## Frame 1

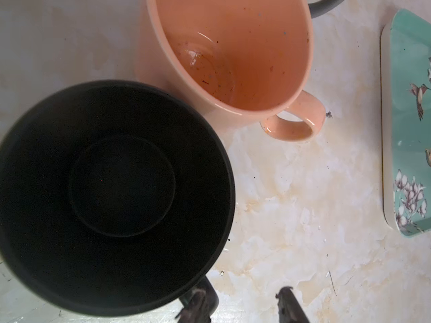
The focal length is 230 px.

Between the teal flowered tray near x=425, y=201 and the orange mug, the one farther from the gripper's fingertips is the teal flowered tray.
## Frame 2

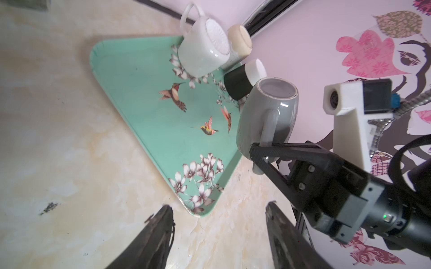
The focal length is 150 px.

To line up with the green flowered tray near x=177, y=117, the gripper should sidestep left.
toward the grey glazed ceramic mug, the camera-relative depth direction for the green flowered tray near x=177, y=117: closer
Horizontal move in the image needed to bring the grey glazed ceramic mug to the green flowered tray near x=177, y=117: left.
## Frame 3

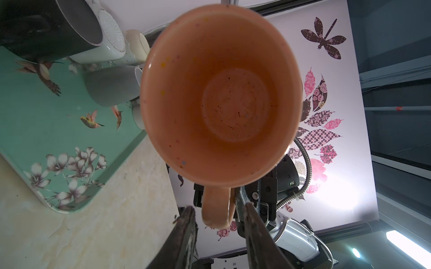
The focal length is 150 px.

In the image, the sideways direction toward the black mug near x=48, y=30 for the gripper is left.
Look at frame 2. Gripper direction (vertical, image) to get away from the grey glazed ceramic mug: down.
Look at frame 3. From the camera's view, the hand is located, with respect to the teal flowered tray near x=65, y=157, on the right.
